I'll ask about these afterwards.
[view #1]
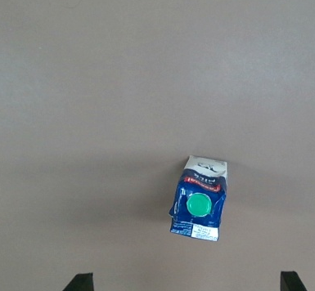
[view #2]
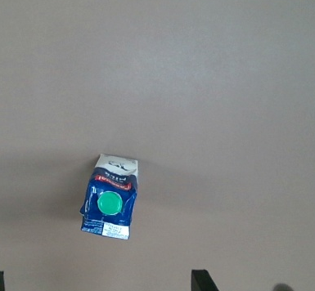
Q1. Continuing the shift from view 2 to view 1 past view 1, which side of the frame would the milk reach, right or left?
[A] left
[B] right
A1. B

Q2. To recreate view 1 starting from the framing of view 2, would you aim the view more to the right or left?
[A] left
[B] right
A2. A

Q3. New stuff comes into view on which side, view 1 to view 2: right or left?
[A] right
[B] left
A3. A

